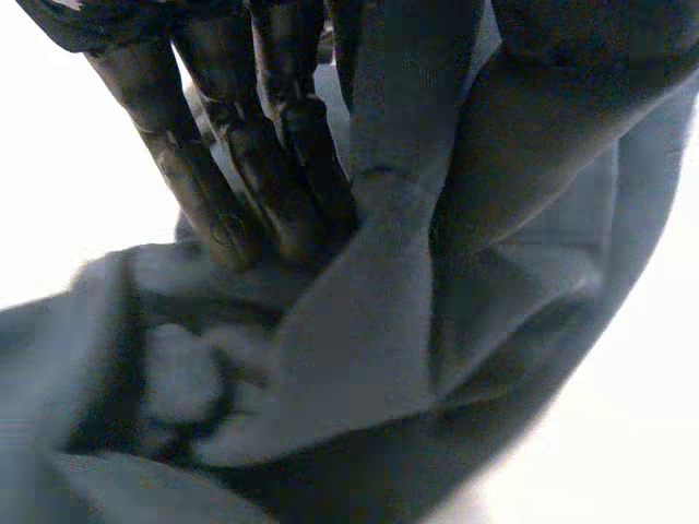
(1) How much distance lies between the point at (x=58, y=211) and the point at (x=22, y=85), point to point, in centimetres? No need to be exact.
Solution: Approximately 18 cm.
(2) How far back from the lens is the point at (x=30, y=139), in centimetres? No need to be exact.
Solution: Approximately 61 cm.
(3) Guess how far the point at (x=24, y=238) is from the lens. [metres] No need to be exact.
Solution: Approximately 0.59 m.
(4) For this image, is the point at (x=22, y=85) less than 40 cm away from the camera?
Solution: No.
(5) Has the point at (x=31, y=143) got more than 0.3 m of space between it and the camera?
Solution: Yes.
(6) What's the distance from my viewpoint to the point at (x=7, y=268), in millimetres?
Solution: Approximately 578 mm.
